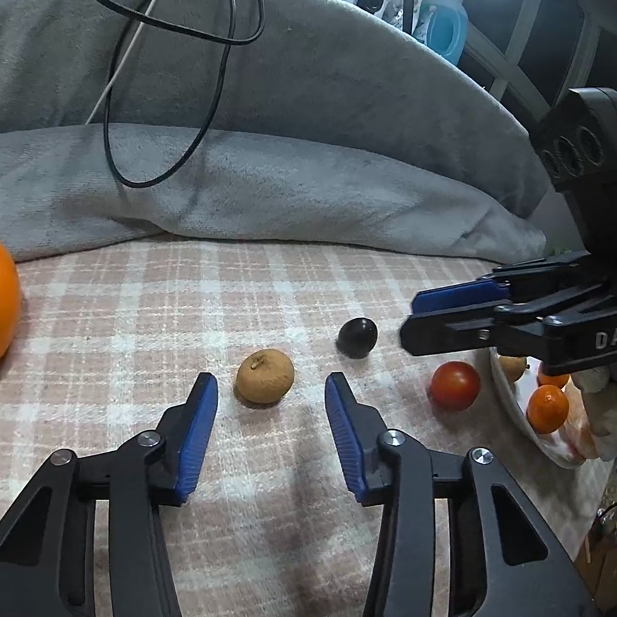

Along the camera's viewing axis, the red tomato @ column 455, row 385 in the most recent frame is 0.152 metres out.
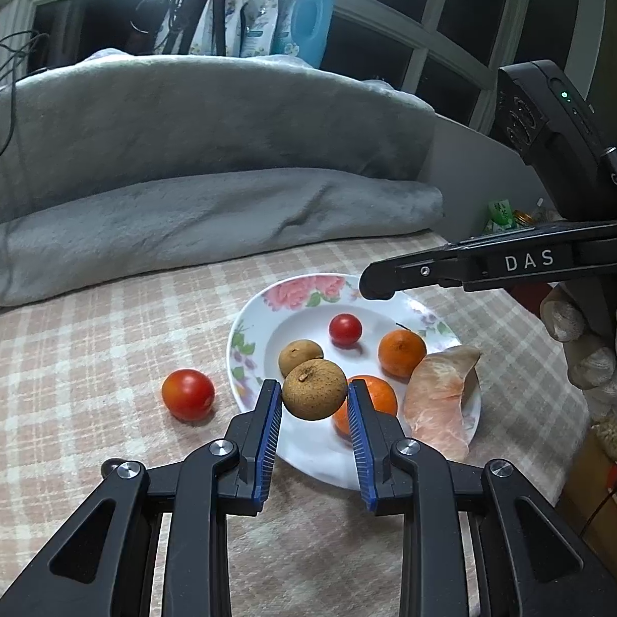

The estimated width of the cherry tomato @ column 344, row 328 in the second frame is 0.026 metres.
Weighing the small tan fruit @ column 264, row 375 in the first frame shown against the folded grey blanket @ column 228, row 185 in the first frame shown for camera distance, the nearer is the small tan fruit.
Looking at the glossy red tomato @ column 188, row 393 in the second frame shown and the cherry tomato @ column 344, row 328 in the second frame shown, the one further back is the cherry tomato.
